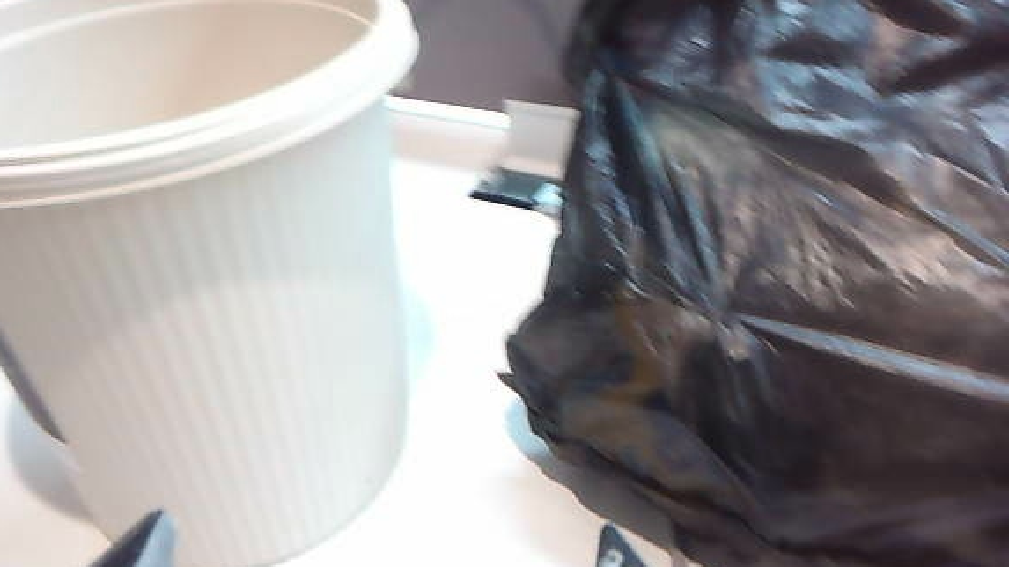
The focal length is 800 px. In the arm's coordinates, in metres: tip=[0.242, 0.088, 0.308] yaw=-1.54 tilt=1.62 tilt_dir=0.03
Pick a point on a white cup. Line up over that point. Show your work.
White cup: at (138, 157)
Spot straight below the gripper: below the image
Error right in the image ≈ -0.102 m
Error up in the image ≈ 0.171 m
Image right, in the arm's axes = (cos(yaw), sin(yaw)) = (cos(-1.54), sin(-1.54)) = (0.031, -1.000)
Image up, in the arm's axes = (-sin(yaw), cos(yaw)) = (1.000, 0.031)
Move = error right × image right + error up × image up = -0.102 × (0.031, -1.000) + 0.171 × (1.000, 0.031) = (0.168, 0.107) m
New position = tip + move = (0.242, 0.088) + (0.168, 0.107) = (0.410, 0.195) m
Distance to move = √(0.168² + 0.107²) = 0.199 m
Already lined up (within 0.02 m)? 0.199 ≥ 0.02, so no
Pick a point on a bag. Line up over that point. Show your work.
Bag: at (765, 337)
Spot straight below the gripper: below the image
Error right in the image ≈ 0.121 m
Error up in the image ≈ 0.209 m
Image right, in the arm's axes = (cos(yaw), sin(yaw)) = (cos(-1.54), sin(-1.54)) = (0.031, -1.000)
Image up, in the arm's axes = (-sin(yaw), cos(yaw)) = (1.000, 0.031)
Move = error right × image right + error up × image up = 0.121 × (0.031, -1.000) + 0.209 × (1.000, 0.031) = (0.213, -0.115) m
New position = tip + move = (0.242, 0.088) + (0.213, -0.115) = (0.455, -0.027) m
Distance to move = √(0.213² + (-0.115)²) = 0.242 m
Already lined up (within 0.02 m)? 0.242 ≥ 0.02, so no
